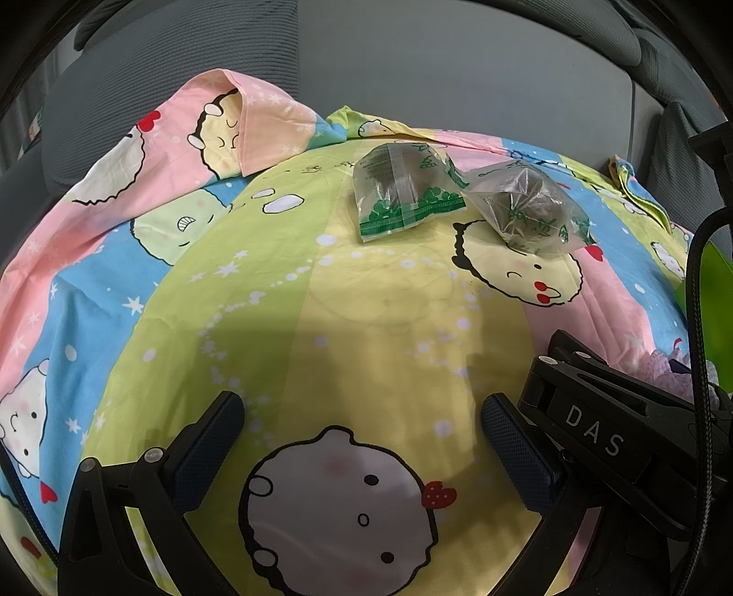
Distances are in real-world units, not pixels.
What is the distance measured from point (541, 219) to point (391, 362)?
0.425 ft

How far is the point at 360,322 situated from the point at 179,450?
9.6 cm

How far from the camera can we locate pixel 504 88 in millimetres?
340

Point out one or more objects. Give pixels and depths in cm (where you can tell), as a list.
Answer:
- cartoon bedsheet [376, 330]: 13.2 cm
- black cable [697, 322]

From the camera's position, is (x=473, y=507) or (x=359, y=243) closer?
(x=473, y=507)

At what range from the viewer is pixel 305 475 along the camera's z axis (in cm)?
8.9

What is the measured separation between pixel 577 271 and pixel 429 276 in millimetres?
122

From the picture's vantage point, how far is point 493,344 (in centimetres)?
12.6

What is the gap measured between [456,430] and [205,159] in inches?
13.56

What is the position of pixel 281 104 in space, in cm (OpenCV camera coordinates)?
(-9.9, -24.8, 25.9)

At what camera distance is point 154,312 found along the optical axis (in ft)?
0.466

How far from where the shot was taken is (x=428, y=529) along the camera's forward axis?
7.6cm

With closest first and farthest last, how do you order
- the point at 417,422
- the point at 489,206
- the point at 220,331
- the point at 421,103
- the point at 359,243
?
the point at 417,422 < the point at 220,331 < the point at 489,206 < the point at 359,243 < the point at 421,103

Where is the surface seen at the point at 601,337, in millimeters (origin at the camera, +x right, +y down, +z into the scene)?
(143, 14, 125)

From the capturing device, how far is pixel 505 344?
0.126 metres

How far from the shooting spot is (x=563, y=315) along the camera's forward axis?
13.8 centimetres

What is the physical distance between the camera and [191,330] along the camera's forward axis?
13.1cm

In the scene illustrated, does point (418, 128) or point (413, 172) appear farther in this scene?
point (418, 128)
